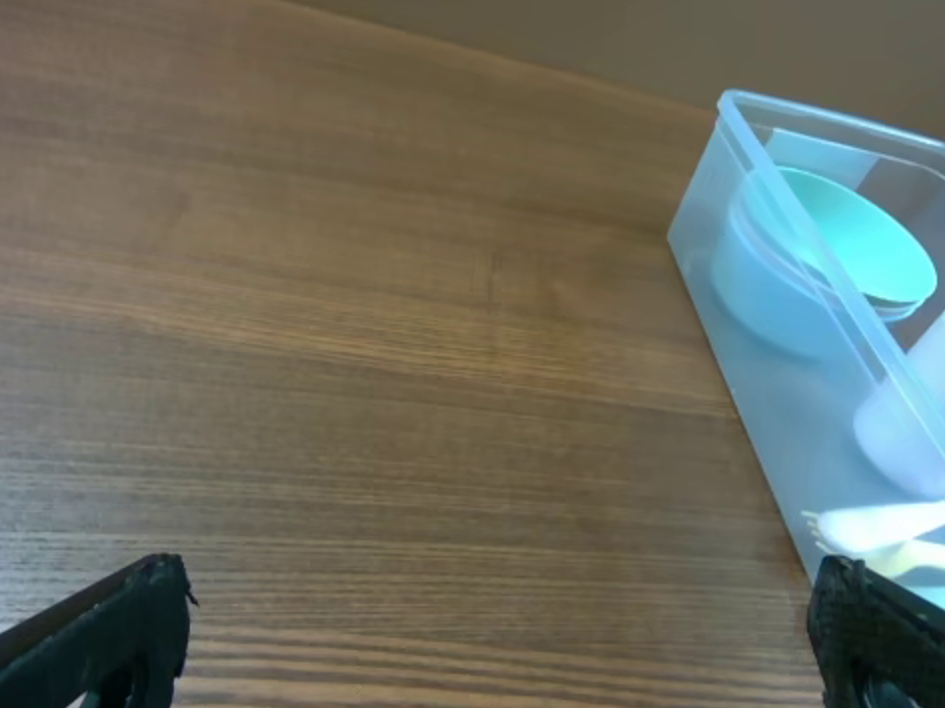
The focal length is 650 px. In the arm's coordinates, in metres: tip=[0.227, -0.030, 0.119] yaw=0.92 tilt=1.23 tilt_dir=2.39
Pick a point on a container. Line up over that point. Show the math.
Container: at (796, 395)
Where the gripper would land: below the image
Gap right in the image ≈ 0.161 m
Gap up in the image ≈ 0.148 m
Image right, in the arm's axes = (cos(yaw), sin(yaw)) = (cos(0.92), sin(0.92)) = (0.606, 0.796)
Image up, in the arm's axes = (-sin(yaw), cos(yaw)) = (-0.796, 0.606)
Move = gap right · image right + gap up · image up = 0.161 · (0.606, 0.796) + 0.148 · (-0.796, 0.606) = (-0.020, 0.218) m
New position = tip + move = (0.227, -0.030) + (-0.020, 0.218) = (0.207, 0.188) m
Length of the move = √((-0.020)² + 0.218²) = 0.219 m
Lined up before moving (within 0.02 m)? 0.219 ≥ 0.02, so no
